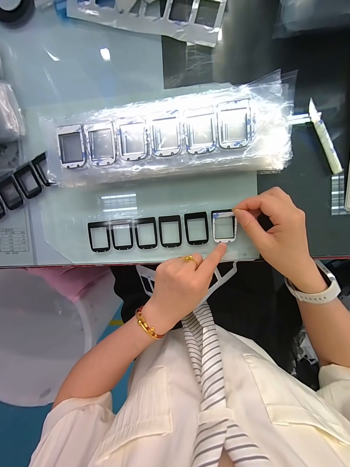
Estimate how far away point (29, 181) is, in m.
0.29
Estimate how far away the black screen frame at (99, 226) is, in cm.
29.2
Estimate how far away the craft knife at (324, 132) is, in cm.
24.5
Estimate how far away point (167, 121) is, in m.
0.21
